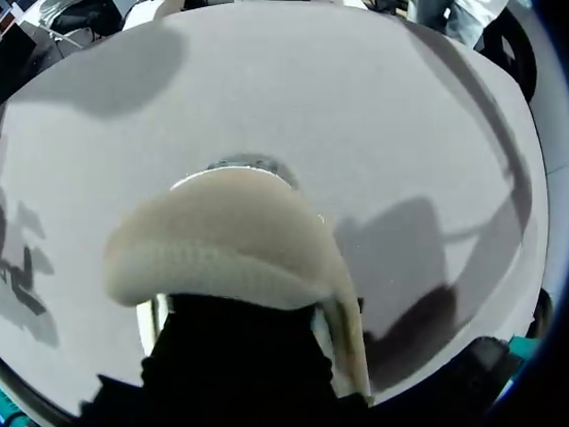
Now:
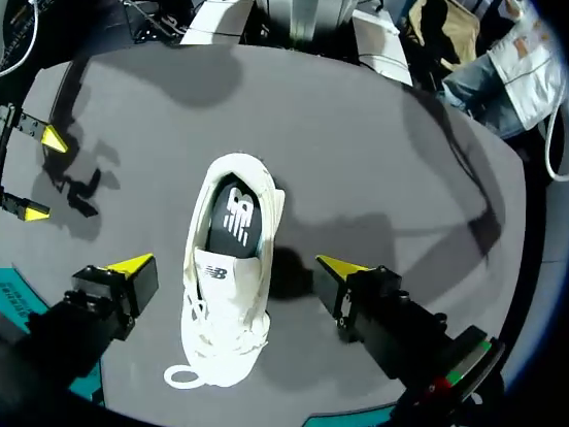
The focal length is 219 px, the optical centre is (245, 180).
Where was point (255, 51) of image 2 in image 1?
[195, 13]
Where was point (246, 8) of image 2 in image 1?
[180, 0]
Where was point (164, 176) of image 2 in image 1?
[101, 244]
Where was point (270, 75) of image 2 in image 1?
[231, 34]
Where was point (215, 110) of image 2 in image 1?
[155, 107]
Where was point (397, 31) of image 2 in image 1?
out of view
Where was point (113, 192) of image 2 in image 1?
[49, 277]
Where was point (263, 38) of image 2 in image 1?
hidden
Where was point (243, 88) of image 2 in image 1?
[193, 60]
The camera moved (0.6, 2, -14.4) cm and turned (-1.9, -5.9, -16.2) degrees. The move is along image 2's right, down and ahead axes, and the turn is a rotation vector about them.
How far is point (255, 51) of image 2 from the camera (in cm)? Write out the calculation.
Same point in image 1: (195, 13)
Lens distortion: too large to triangulate
Estimated depth ≈ 33.6 cm
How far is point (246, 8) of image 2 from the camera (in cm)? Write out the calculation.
Same point in image 1: (180, 0)
Lens distortion: too large to triangulate
Estimated depth ≈ 65.2 cm
